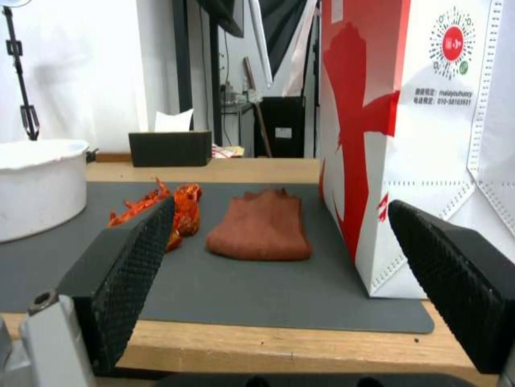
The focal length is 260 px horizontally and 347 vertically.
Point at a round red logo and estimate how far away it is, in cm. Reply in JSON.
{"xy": [453, 37], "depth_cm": 22.6}
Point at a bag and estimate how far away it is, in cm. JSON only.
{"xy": [424, 134], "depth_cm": 24.7}
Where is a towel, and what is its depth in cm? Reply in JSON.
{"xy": [259, 227], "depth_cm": 38.7}
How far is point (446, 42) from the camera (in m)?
0.228
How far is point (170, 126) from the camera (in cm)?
83.8
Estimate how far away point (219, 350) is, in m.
0.231
